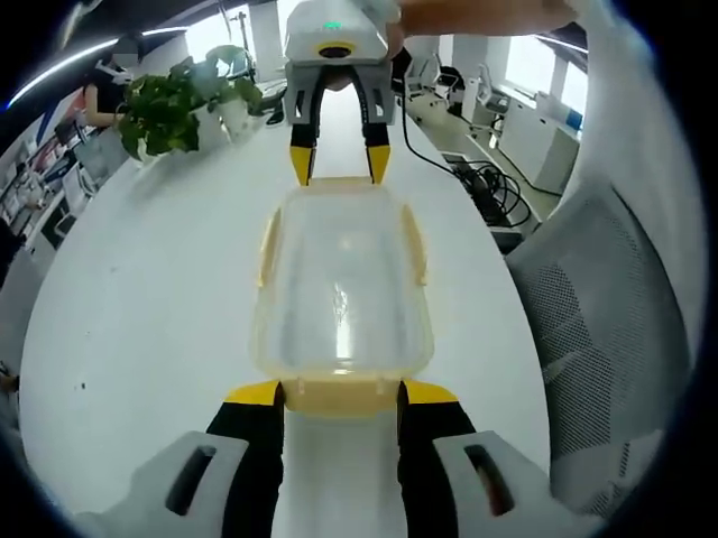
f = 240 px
1. How far away from the viewer does the surface at (177,192) sit?
roughly 36.7 cm
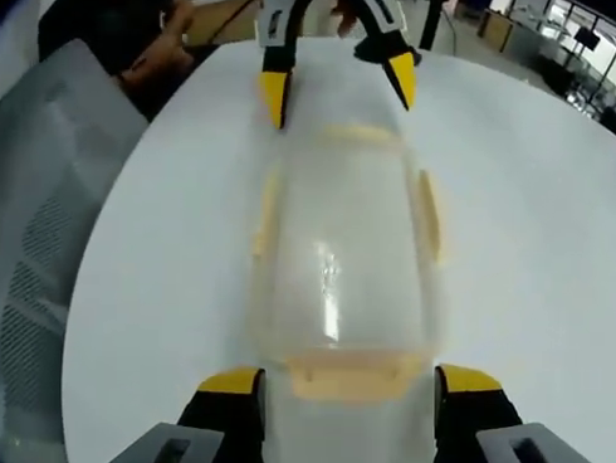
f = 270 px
2. How far away from the viewer does the surface at (231,381) sit?
roughly 8.9 cm
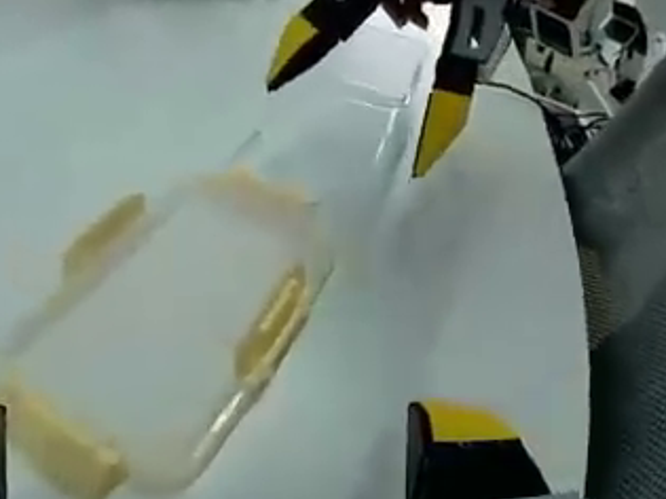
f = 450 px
3. How far away from the viewer does the surface at (341,5) sit?
roughly 24.0 cm
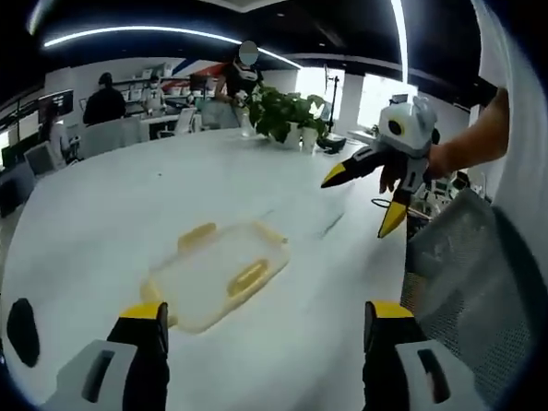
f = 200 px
4. How far away from the viewer does the surface at (296,253) sit?
roughly 27.1 cm
